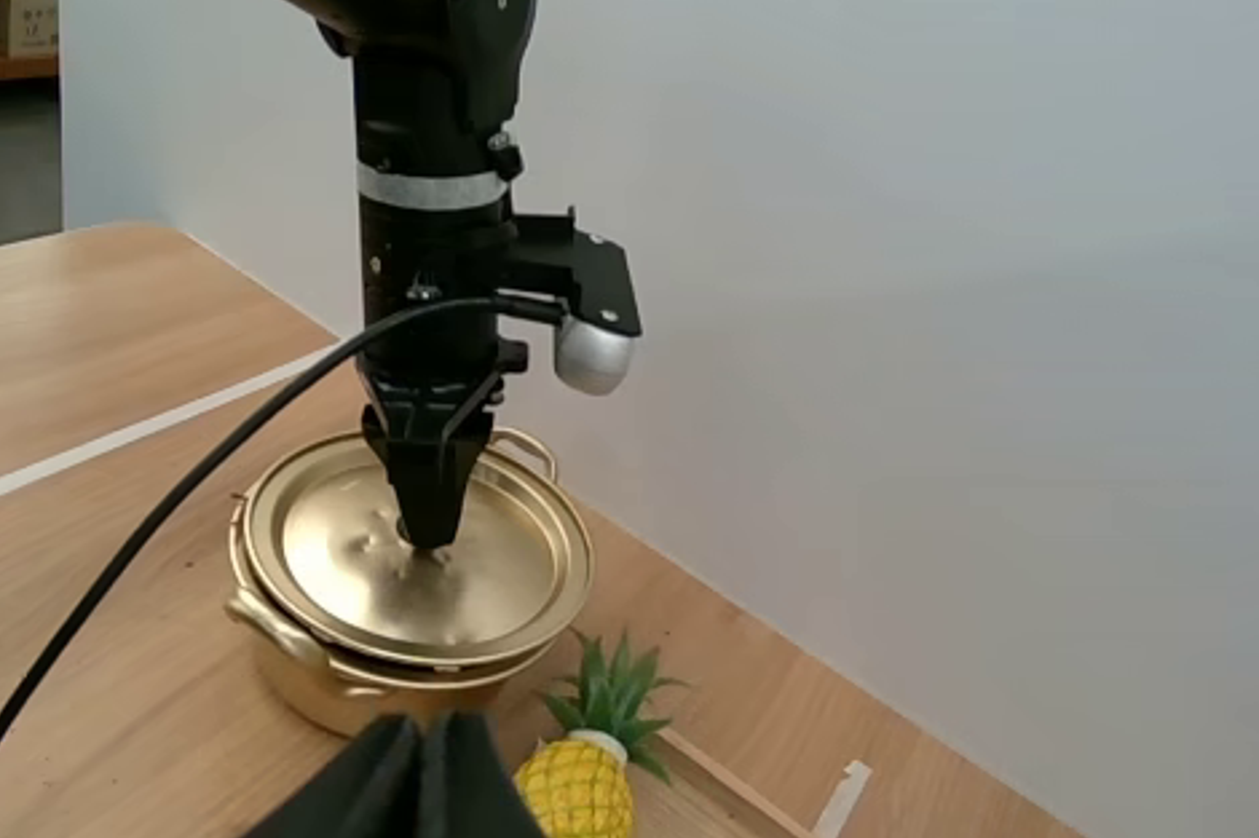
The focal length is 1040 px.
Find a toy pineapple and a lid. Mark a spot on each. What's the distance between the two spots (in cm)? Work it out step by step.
Toy pineapple: pixel (574, 785), depth ≈ 42.5 cm
Lid: pixel (478, 598), depth ≈ 48.6 cm
Offset across the image ≈ 8.2 cm
Depth offset = 48.6 - 42.5 = 6.1 cm
Total distance = √(offset across the image² + depth offset²) = √(8.2² + 6.1²) = 10.2 cm
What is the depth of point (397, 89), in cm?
36.8
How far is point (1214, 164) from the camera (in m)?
0.439
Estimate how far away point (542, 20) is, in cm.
58.5
